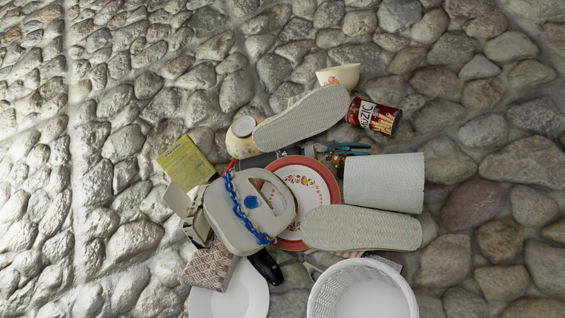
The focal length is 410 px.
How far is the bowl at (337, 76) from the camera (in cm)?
106.8
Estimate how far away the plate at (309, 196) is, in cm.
97.7
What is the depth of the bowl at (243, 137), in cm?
110.3
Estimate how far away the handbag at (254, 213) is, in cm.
92.3
